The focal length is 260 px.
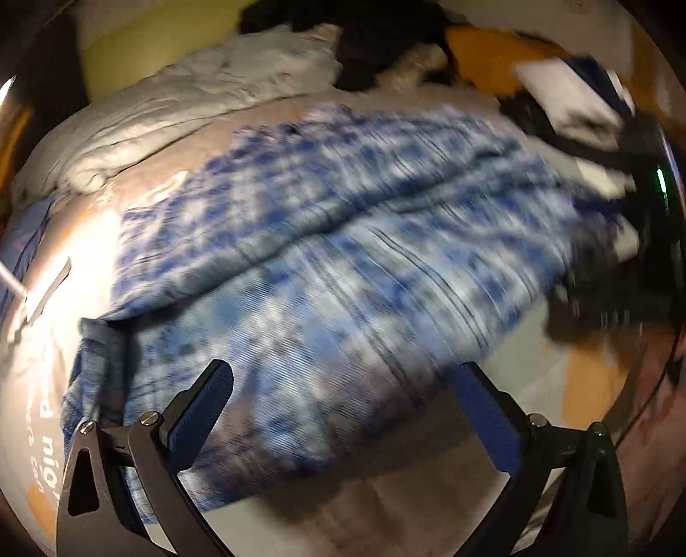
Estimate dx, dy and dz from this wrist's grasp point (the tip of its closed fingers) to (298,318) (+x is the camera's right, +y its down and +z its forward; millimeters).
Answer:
(-22, -18, 5)

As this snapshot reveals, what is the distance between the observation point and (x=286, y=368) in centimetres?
11.9

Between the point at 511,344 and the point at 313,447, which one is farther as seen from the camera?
the point at 511,344

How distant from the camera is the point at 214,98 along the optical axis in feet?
1.65

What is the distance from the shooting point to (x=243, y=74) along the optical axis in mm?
572

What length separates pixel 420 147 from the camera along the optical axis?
0.24 metres

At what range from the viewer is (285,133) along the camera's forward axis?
331 millimetres

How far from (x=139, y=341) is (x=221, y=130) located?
1.656ft

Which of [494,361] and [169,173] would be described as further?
[169,173]

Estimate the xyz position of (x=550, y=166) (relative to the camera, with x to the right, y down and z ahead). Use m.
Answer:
(0.233, -0.132, 0.200)

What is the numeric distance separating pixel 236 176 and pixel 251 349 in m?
0.20

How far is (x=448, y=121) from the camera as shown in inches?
11.66

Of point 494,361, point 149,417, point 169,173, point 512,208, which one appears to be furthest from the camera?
point 169,173

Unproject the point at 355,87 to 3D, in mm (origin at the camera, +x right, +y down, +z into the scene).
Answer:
(35, -490, 515)

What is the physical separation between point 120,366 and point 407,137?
0.33m

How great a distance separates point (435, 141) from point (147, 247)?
1.029ft

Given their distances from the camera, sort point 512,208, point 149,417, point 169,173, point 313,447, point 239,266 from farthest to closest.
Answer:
1. point 169,173
2. point 512,208
3. point 239,266
4. point 313,447
5. point 149,417

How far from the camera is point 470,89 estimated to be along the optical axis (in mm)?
563

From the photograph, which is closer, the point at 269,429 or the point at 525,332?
the point at 269,429

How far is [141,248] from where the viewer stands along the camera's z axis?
0.645 ft

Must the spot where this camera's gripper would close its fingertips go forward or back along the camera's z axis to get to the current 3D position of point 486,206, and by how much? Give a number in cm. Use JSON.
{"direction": "forward", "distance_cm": 6.2}

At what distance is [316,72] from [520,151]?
0.58m

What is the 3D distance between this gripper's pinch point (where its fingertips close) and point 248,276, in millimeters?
77

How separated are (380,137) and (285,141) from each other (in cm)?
13.7

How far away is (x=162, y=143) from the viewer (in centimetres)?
45.8

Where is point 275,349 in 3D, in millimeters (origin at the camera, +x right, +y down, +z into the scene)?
(-33, 32, 126)

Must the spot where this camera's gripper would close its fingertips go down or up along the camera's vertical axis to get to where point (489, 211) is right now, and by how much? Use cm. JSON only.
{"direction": "up", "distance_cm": 9.7}
